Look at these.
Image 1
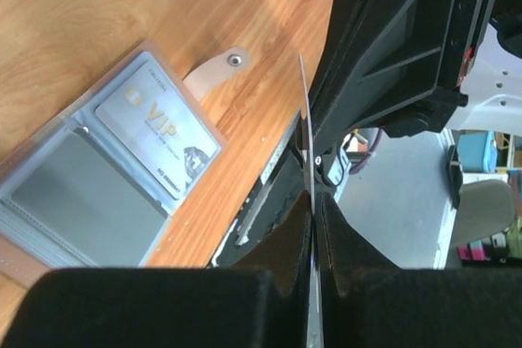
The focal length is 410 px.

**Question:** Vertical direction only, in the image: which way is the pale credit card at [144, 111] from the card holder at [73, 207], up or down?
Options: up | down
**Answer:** up

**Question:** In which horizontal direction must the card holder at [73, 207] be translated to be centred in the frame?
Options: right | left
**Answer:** right

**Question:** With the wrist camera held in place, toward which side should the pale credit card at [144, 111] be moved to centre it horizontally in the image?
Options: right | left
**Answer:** right

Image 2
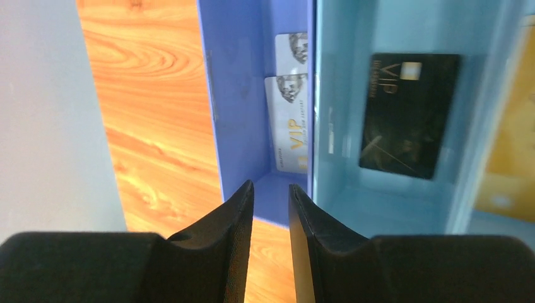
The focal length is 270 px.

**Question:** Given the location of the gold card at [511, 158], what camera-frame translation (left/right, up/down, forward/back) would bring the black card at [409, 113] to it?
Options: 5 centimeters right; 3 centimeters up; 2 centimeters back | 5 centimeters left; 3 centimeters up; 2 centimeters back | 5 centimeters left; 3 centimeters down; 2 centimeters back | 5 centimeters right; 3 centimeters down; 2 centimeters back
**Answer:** 5 centimeters right; 3 centimeters down; 2 centimeters back

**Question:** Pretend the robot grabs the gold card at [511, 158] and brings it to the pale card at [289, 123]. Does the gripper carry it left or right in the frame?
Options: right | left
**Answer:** left

